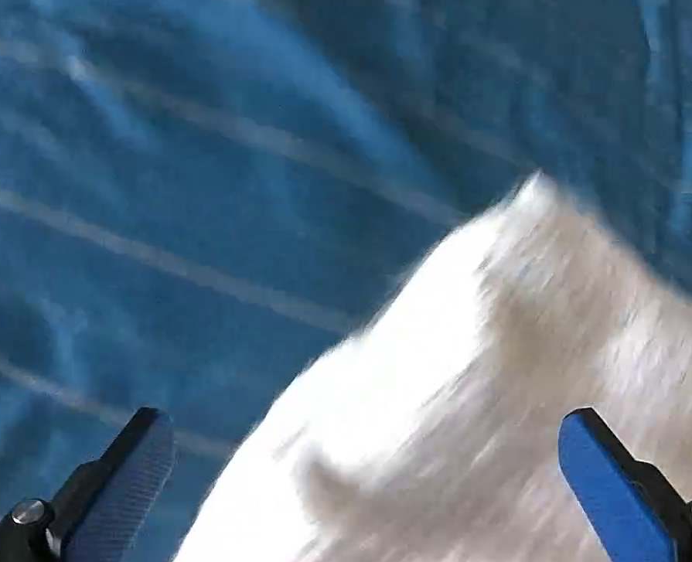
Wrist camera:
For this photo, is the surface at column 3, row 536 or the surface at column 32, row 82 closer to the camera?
The surface at column 3, row 536.
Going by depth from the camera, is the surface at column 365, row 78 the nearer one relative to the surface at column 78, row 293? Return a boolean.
False
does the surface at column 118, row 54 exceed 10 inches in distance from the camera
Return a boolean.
False
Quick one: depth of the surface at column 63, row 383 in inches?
~6.4 inches.
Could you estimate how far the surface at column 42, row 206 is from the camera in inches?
~6.4 inches.
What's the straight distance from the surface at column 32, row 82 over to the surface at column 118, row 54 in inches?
~1.6 inches.
